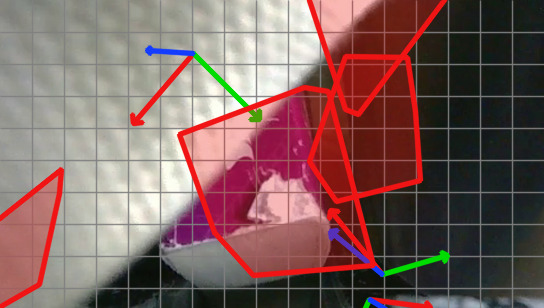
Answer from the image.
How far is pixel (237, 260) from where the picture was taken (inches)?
3.2 in.
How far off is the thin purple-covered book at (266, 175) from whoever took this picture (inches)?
3.2 in.
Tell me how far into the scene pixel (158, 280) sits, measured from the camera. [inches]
3.2 in.
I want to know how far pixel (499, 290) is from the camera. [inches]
6.2 in.
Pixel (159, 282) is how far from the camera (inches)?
3.1 in.
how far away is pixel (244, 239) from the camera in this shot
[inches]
3.1 in.
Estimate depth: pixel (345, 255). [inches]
3.6 in.
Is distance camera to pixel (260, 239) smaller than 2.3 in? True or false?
False.
